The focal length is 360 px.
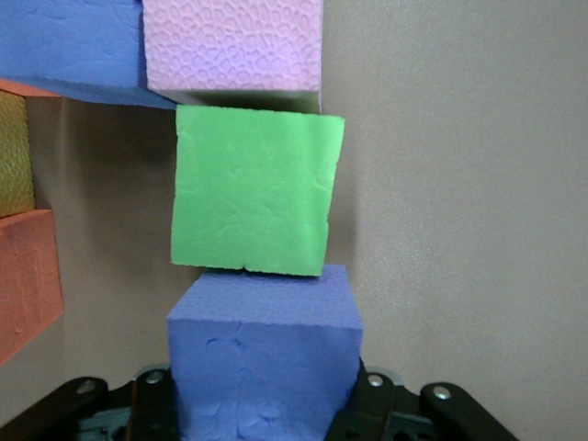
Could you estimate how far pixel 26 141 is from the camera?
0.18m

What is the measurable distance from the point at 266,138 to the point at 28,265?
14.1cm

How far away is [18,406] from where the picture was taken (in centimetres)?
21.8

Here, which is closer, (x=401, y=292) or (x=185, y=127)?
(x=185, y=127)

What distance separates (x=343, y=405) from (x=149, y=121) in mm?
160

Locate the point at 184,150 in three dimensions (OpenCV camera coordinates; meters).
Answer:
(-0.039, -0.026, 0.122)

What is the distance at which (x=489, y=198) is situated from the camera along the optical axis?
18.2 cm

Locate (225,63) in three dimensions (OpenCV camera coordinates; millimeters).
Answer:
(-24, -53, 118)

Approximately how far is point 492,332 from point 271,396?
143mm

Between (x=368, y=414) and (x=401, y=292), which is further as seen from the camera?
(x=401, y=292)

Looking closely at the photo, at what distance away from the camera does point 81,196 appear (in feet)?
0.63

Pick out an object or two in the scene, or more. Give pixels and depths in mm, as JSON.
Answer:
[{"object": "green cube", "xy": [253, 193], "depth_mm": 124}, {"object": "purple cube", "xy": [265, 353], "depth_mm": 110}]

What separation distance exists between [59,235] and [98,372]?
0.279ft

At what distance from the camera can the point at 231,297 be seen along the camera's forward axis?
0.12 metres

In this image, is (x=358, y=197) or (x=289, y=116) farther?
(x=358, y=197)

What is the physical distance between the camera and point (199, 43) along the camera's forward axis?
11.7 centimetres

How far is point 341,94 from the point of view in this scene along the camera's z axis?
177mm

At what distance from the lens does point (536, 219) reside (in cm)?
18.3
